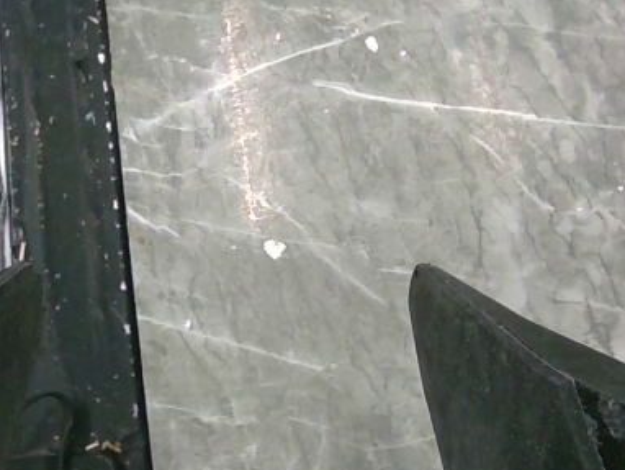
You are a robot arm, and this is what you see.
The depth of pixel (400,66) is 30 centimetres.
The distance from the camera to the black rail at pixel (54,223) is 32 centimetres.
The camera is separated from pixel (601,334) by 27 centimetres.
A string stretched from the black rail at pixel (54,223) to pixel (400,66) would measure 19 centimetres.
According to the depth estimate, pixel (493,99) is 29 centimetres from the camera.
